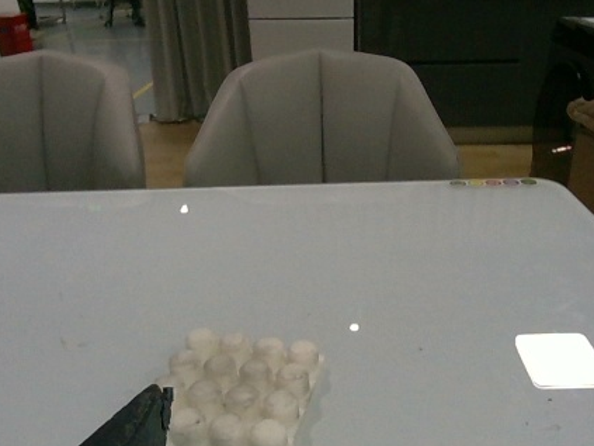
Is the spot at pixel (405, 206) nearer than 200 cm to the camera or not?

yes

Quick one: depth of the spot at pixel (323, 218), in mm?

around 795 mm

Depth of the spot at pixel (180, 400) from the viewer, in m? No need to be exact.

around 0.46 m

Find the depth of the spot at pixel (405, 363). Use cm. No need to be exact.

around 50 cm

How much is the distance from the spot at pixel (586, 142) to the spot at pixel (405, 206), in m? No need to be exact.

around 1.03 m

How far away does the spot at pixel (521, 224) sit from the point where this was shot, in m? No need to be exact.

around 0.75 m

